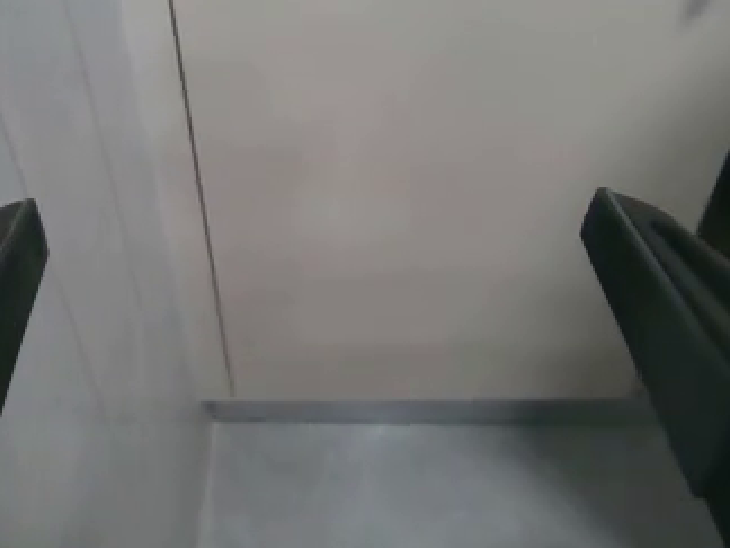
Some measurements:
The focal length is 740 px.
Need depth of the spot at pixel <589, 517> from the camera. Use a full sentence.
From where the picture was taken, the spot at pixel <589, 517> is about 0.796 m away.

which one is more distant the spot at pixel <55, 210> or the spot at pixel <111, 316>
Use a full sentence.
Given the spot at pixel <55, 210> and the spot at pixel <111, 316>, the farther one from the lens is the spot at pixel <111, 316>.

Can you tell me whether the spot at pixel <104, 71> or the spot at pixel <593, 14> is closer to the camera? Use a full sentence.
Between the spot at pixel <104, 71> and the spot at pixel <593, 14>, the lens is nearest to the spot at pixel <104, 71>.

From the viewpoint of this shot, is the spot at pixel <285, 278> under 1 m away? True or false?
True

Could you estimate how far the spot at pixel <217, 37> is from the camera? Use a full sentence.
Measured from the camera, the spot at pixel <217, 37> is 0.462 m away.

